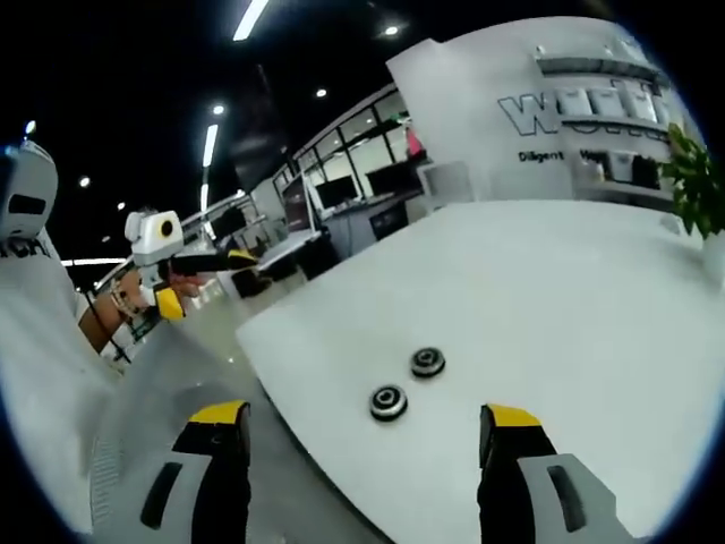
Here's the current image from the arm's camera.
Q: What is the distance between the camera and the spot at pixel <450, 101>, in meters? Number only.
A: 1.82
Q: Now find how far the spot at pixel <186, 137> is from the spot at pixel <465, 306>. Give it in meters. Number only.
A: 3.74
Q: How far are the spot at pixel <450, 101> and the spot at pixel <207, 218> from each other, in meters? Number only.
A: 5.20
